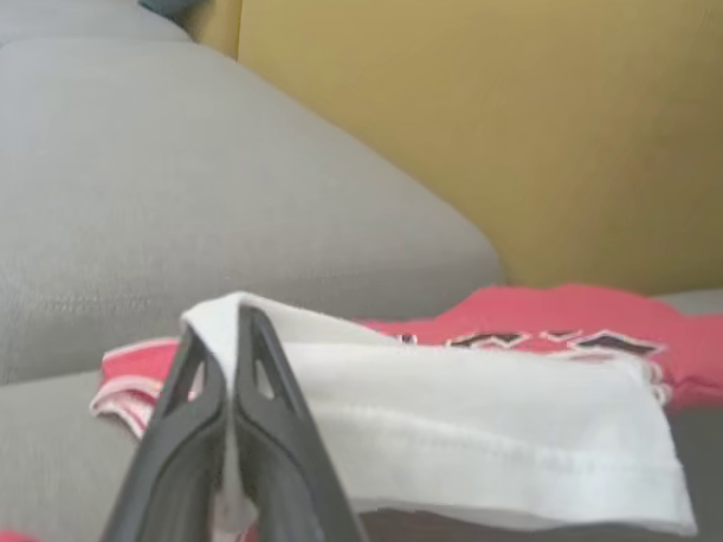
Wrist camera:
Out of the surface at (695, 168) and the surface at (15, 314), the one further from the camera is the surface at (695, 168).
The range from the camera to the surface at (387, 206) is 27.0 inches.
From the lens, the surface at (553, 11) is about 26.8 inches away.
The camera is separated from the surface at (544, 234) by 28.1 inches.
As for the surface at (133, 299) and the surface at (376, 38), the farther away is the surface at (376, 38).
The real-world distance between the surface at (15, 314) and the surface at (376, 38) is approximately 28.5 inches.
